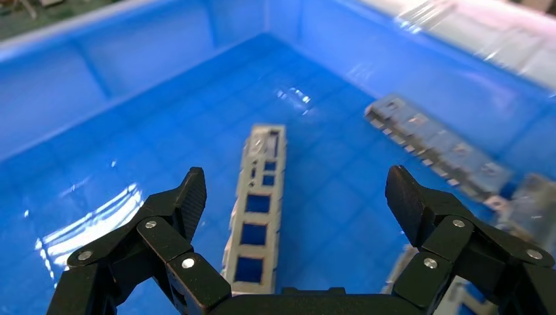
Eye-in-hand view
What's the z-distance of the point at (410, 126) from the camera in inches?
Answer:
roughly 9.1 inches
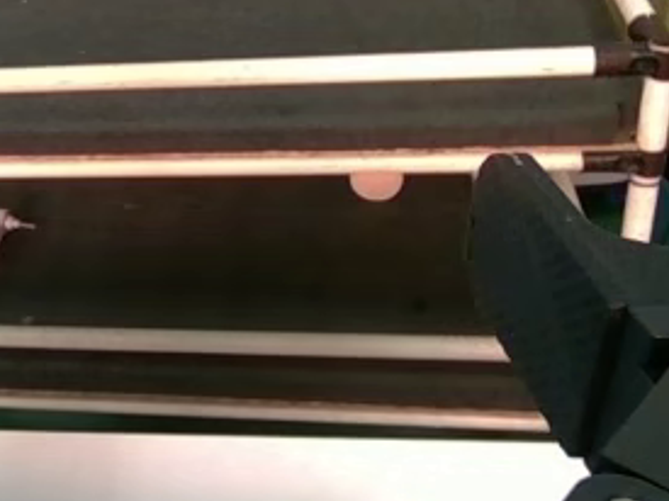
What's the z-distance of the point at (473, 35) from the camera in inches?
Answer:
roughly 51.9 inches
